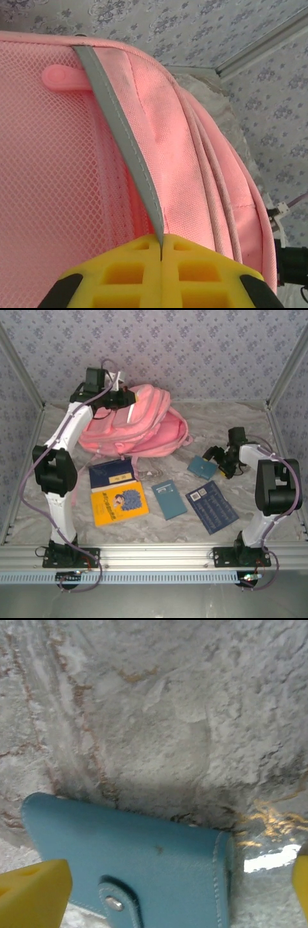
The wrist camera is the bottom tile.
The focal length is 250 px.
the wallet located at (147, 854) z distance from camera = 9.7 centimetres
the wallet located at (147, 854) L/R = left
